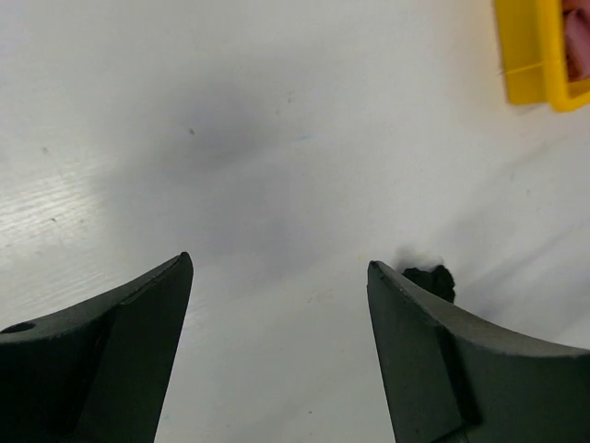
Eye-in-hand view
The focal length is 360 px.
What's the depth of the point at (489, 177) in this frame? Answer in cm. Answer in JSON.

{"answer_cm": 37.5}

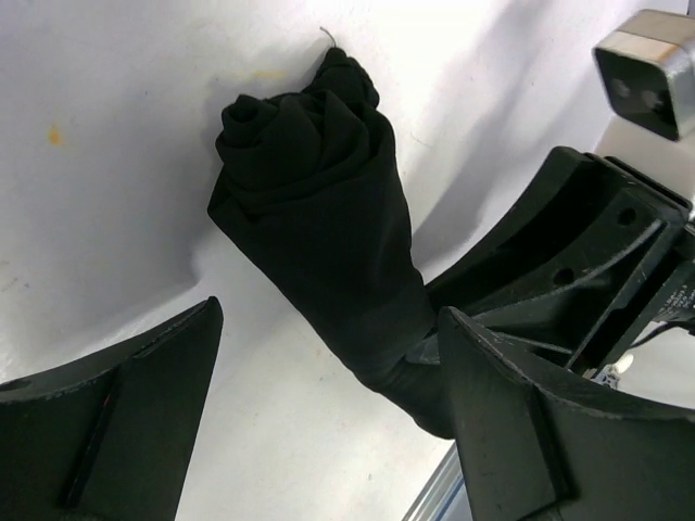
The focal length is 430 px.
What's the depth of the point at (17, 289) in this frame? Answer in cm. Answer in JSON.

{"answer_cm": 12.2}

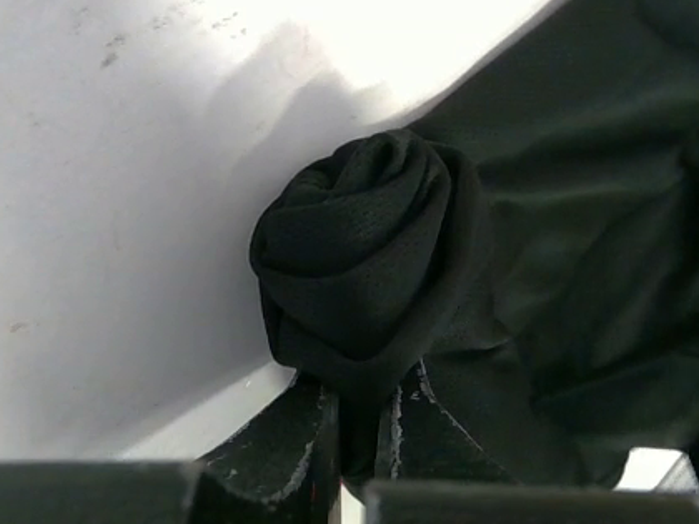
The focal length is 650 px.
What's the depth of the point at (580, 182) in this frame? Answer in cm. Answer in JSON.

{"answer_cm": 17.4}

